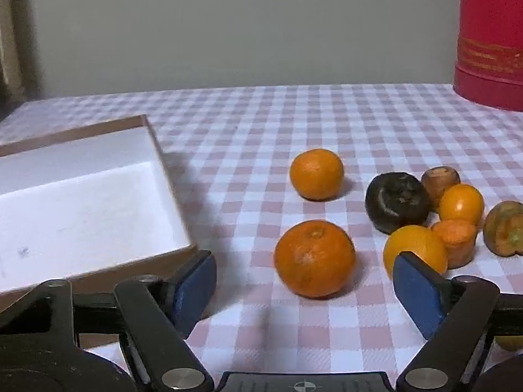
Question: From the camera's view, does putting your hand on the right side of the large orange at <314, 259> and pushing move the large orange at <314, 259> toward the black rotten fruit at <396, 202>?
Answer: No

Question: If a vertical line is drawn on the image halfway between the large orange at <314, 259> and the black rotten fruit at <396, 202>, is the large orange at <314, 259> to its right or left?
Answer: Left

